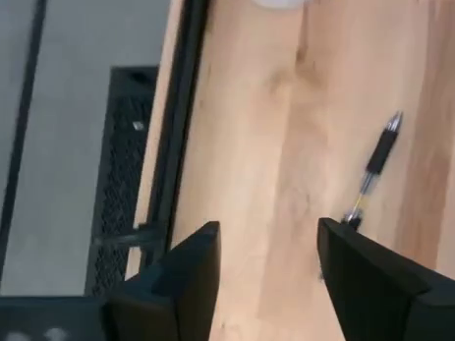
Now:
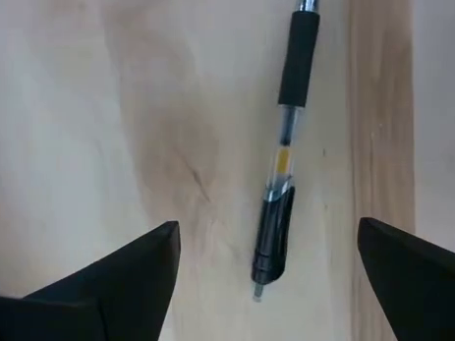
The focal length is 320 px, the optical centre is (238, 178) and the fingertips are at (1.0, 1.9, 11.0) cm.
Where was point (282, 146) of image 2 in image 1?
[361, 194]
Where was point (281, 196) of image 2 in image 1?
[351, 219]
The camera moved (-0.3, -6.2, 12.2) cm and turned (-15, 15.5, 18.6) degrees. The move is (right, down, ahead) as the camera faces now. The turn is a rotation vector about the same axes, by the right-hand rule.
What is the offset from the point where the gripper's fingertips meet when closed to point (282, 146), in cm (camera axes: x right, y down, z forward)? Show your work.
Match in image 1: (361, 194)
Lens distortion: small
Corrected for the turn = (361, 194) rotated by (15, -15.5, -18.6) degrees = (258, 86)
Parallax in y = 86 - 146 = -60 px
Pixels from centre = 86 - 178 = -92 px
Depth = (focal length × move down - pixels from centre × move ahead) / parallax = (320 × (-6.2) - (-92) × 12.2) / (-60) = (-1984 - (-1122.4)) / (-60) = -861.6 / (-60) = 14.4 cm
Right of the camera = (x - centre x) × depth / focal length = (282 - 238) × 14.4 / 320 = 2.0 cm
Down from the camera = (y - centre y) × depth / focal length = (146 - 178) × 14.4 / 320 = -1.4 cm
From the fingertips = (right, down, depth) - fingertips = (2.0, -1.4, 14.4) - (1.0, 1.9, 11.0) = (1.0, -3.3, 3.4) cm
Between the fingers? no
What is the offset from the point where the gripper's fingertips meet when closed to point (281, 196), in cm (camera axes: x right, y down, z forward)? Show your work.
Match in image 1: (351, 219)
Lens distortion: small
Corrected for the turn = (351, 219) rotated by (15, -15.5, -18.6) degrees = (255, 113)
Parallax in y = 113 - 196 = -83 px
Pixels from centre = 113 - 178 = -65 px
Depth = (focal length × move down - pixels from centre × move ahead) / parallax = (320 × (-6.2) - (-65) × 12.2) / (-83) = (-1984 - (-793)) / (-83) = -1191 / (-83) = 14.3 cm
Right of the camera = (x - centre x) × depth / focal length = (281 - 238) × 14.3 / 320 = 1.9 cm
Down from the camera = (y - centre y) × depth / focal length = (196 - 178) × 14.3 / 320 = 0.8 cm
From the fingertips = (right, down, depth) - fingertips = (1.9, 0.8, 14.3) - (1.0, 1.9, 11.0) = (0.9, -1.1, 3.3) cm
Between the fingers? no
